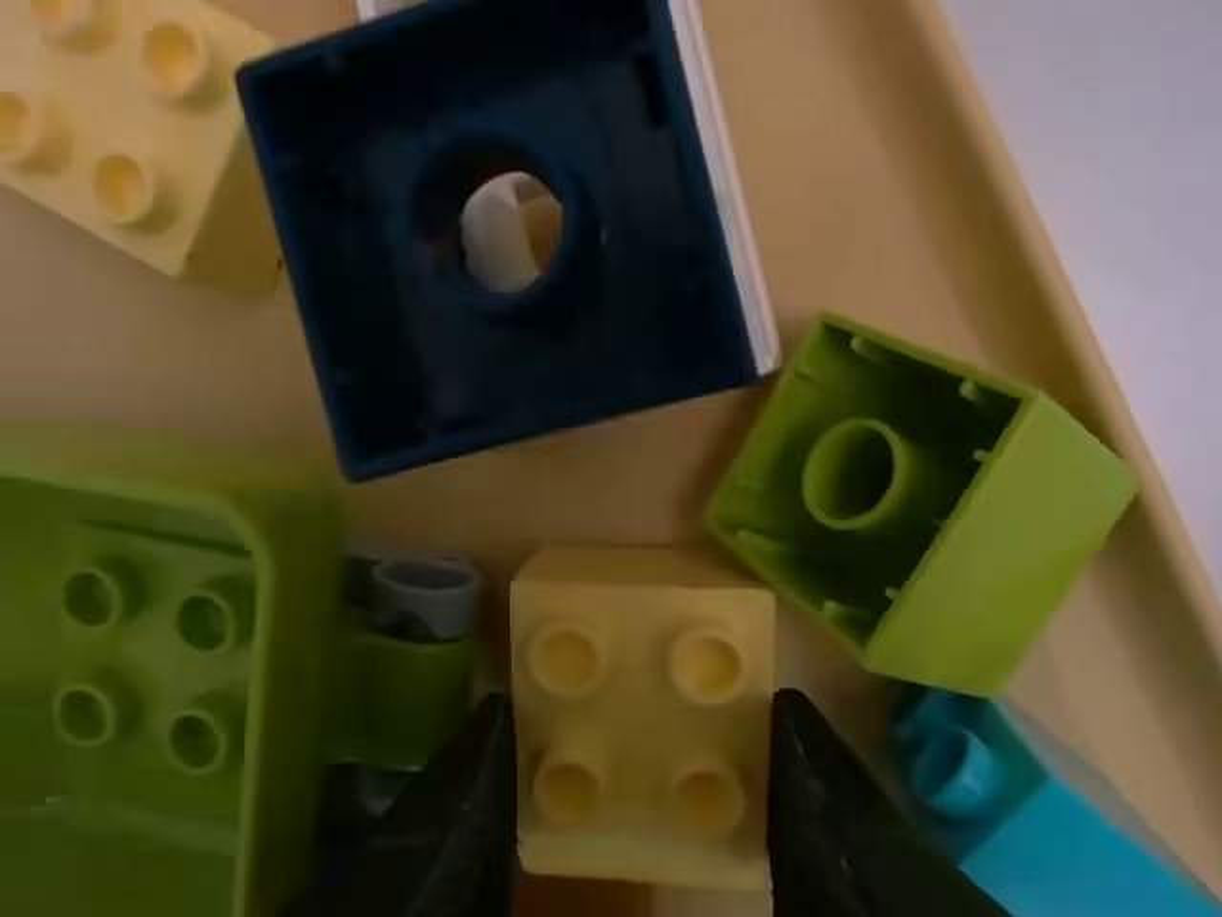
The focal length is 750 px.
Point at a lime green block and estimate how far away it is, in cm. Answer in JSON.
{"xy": [1014, 554], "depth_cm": 8.1}
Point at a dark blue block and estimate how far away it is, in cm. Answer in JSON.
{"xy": [356, 289], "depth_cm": 6.6}
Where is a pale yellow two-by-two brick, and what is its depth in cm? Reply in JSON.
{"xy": [642, 719], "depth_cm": 8.9}
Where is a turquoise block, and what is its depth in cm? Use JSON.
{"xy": [1072, 820], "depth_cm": 7.5}
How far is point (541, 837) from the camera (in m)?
0.090
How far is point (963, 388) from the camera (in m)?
0.078
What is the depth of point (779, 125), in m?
0.100
